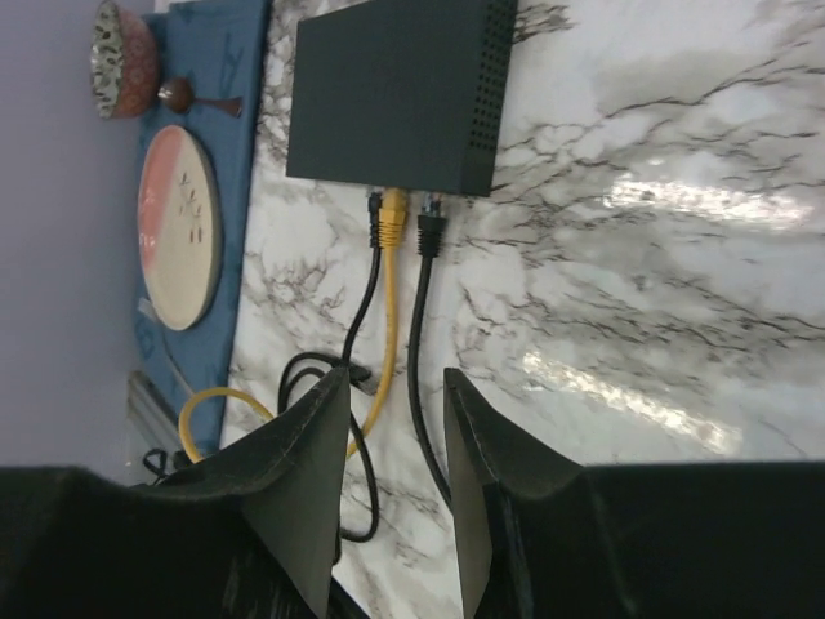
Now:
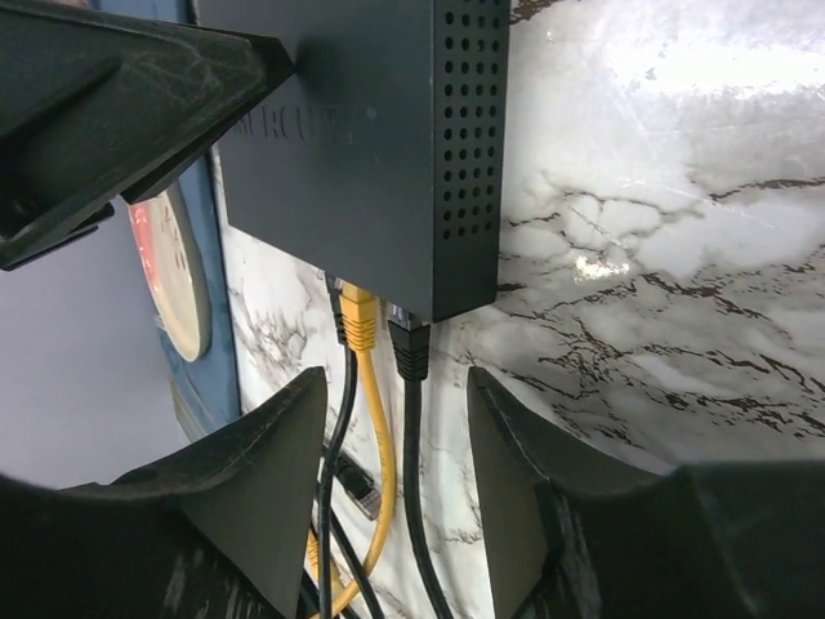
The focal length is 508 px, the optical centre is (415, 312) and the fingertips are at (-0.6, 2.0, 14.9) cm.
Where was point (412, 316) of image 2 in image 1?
[438, 207]
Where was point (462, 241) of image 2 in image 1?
[478, 151]
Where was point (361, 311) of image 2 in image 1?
[396, 216]
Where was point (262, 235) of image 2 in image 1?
[321, 175]
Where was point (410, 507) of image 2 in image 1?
[411, 369]
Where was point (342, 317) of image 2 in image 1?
[378, 225]
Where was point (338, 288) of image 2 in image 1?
[381, 199]
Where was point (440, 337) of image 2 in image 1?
[448, 232]
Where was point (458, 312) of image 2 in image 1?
[471, 194]
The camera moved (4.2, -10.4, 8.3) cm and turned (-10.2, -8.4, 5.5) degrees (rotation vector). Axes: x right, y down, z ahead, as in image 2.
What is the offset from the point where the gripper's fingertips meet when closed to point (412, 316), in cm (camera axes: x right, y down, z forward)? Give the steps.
Match in image 1: (438, 207)
Lens distortion: small
With the camera's turn undone = (438, 207) rotated by (10.2, 8.4, -5.5) degrees = (502, 100)
Shift in y = 100 - 316 = -216 px
Pixels from centre = 100 - 312 = -212 px
Depth = (focal length * move down - pixels from centre * move ahead) / shift = (508 * (-10.4) - (-212) * 8.3) / (-216) = (-5283.2 - (-1759.6)) / (-216) = -3523.6 / (-216) = 16.3 cm
Right of the camera = (x - centre x) * depth / focal length = (412 - 415) * 16.3 / 508 = -0.1 cm
Down from the camera = (y - centre y) * depth / focal length = (316 - 312) * 16.3 / 508 = 0.1 cm
From the fingertips = (right, down, depth) - fingertips = (-0.1, 0.1, 16.3) - (-0.6, 2.0, 14.9) = (0.5, -1.9, 1.4) cm
Between the fingers? no
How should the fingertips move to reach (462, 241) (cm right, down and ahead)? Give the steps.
Match in image 1: (478, 151)
Lens distortion: small
With the camera's turn undone = (478, 151) rotated by (10.2, 8.4, -5.5) degrees = (542, 28)
Shift in y = 28 - 241 = -213 px
Pixels from centre = 28 - 312 = -284 px
Depth = (focal length * move down - pixels from centre * move ahead) / shift = (508 * (-10.4) - (-284) * 8.3) / (-213) = (-5283.2 - (-2357.2)) / (-213) = -2926 / (-213) = 13.7 cm
Right of the camera = (x - centre x) * depth / focal length = (462 - 415) * 13.7 / 508 = 1.3 cm
Down from the camera = (y - centre y) * depth / focal length = (241 - 312) * 13.7 / 508 = -1.9 cm
From the fingertips = (right, down, depth) - fingertips = (1.3, -1.9, 13.7) - (-0.6, 2.0, 14.9) = (1.9, -3.9, -1.2) cm
Between the fingers? no
